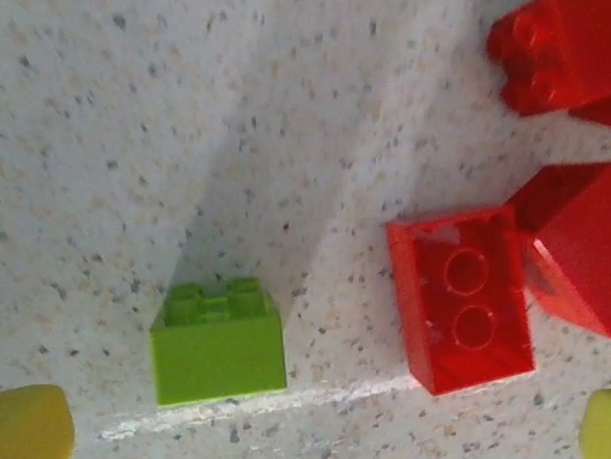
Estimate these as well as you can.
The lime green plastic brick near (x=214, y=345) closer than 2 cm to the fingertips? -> No
